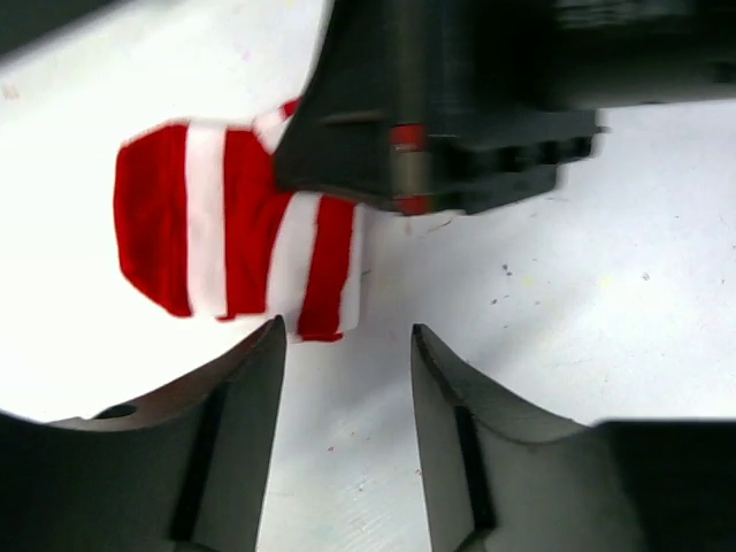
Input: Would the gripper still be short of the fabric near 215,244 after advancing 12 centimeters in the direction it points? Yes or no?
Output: No.
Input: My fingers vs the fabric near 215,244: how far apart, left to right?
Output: Left by 5.9 centimeters.
